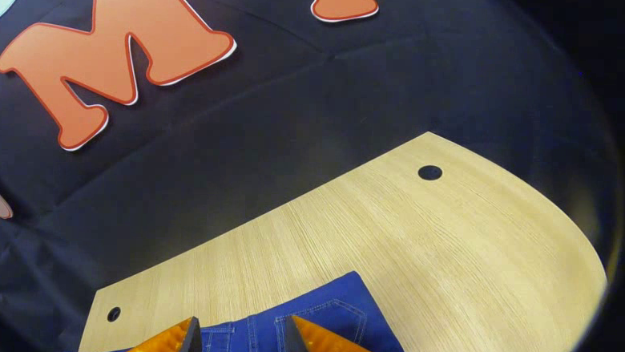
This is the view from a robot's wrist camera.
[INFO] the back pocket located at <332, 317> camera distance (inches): 12
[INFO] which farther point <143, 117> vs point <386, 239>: point <386, 239>
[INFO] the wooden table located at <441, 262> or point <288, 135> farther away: point <288, 135>
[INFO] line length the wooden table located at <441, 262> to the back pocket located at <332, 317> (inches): 8
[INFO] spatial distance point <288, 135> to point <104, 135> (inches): 13
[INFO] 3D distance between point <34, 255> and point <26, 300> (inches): 7
